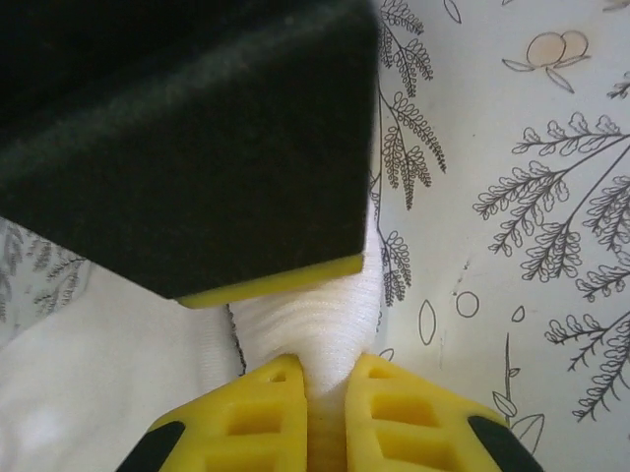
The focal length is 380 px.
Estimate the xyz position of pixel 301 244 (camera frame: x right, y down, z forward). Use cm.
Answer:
(-0.2, 0.1, 5.3)

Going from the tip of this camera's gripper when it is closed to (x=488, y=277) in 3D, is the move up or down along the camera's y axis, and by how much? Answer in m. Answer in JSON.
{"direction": "up", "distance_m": 0.024}

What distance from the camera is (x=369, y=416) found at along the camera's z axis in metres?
0.07

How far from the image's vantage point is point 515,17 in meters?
0.10

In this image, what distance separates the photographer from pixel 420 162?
0.356 ft

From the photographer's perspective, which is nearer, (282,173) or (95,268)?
(282,173)

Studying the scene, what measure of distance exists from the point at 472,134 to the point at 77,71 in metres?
0.09

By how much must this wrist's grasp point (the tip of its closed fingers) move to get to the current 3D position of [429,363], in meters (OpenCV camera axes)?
(0.027, -0.002, 0.005)

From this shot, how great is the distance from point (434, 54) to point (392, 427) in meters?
0.10

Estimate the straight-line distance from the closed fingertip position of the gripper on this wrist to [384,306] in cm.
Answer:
2.6

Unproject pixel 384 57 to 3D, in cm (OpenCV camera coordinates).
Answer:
(2.1, -5.6, 11.9)

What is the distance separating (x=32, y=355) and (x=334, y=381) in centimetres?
14.3

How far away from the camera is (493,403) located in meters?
0.09

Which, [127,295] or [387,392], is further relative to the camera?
[127,295]

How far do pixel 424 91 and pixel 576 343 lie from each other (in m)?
0.08

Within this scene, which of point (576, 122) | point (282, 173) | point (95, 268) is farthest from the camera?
point (95, 268)

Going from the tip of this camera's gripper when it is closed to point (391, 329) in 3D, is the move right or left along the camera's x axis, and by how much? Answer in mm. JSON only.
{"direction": "right", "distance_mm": 18}

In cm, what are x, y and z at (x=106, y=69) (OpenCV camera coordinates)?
(-2.3, -1.8, 4.1)

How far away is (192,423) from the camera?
0.06 m

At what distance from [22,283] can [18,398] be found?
56 mm

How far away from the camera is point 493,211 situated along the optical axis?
98 millimetres

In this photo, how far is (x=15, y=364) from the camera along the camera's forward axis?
0.514 ft

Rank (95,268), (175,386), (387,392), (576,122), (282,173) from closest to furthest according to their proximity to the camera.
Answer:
1. (282,173)
2. (387,392)
3. (576,122)
4. (175,386)
5. (95,268)

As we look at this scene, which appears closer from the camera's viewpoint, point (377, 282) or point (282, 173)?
point (282, 173)

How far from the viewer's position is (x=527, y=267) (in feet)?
0.30

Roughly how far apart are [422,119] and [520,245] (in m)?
0.04

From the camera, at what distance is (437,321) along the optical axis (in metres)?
0.10
